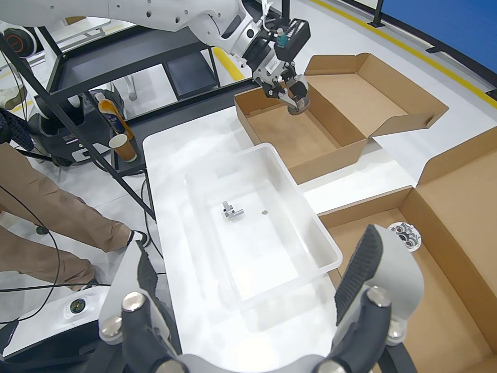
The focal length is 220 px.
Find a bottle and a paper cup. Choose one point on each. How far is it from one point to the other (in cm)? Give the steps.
Bottle: pixel (107, 107), depth ≈ 87.6 cm
Paper cup: pixel (119, 144), depth ≈ 81.0 cm
Offset across the image ≈ 20.6 cm
Depth offset = 87.6 − 81.0 = 6.6 cm
Distance = √(offset across the image² + depth offset²) = √(20.6² + 6.6²) = 21.6 cm
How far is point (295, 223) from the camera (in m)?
0.457
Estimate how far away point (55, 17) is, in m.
0.266
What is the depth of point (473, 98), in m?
1.415
